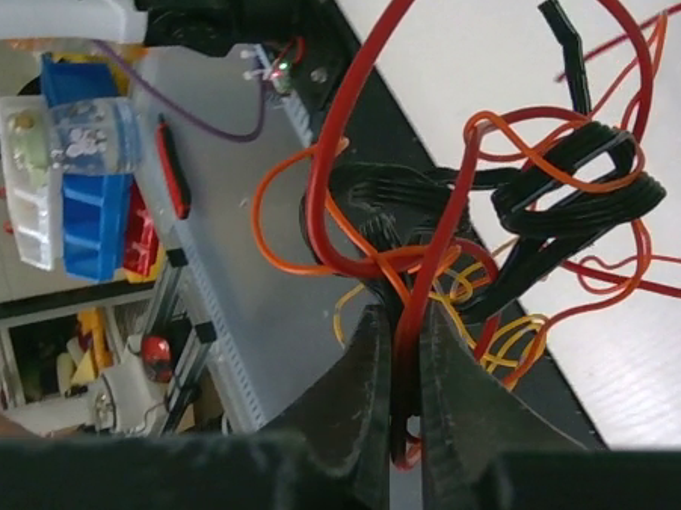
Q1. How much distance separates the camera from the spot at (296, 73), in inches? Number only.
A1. 23.9

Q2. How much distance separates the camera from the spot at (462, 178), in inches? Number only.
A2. 5.6

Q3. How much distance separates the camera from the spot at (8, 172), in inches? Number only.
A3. 50.7

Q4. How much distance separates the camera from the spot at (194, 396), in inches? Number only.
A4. 40.7

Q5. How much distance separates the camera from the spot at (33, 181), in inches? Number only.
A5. 39.8

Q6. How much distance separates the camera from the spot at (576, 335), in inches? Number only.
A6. 15.3

